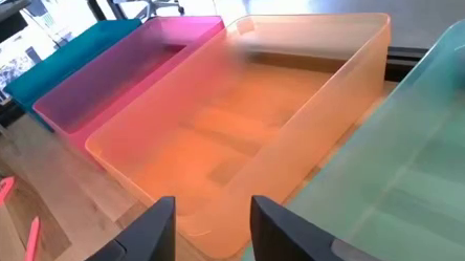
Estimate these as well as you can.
<question>Determine the physical width of the orange bin at x=223, y=136. Answer in inches. Reply in plain English.</question>
<answer>Something like 9.5 inches.</answer>
<question>How far off is the orange bin at x=223, y=136 from whoever took this picture (inches)? Reply in plain English.</question>
<answer>Depth: 14.5 inches.</answer>
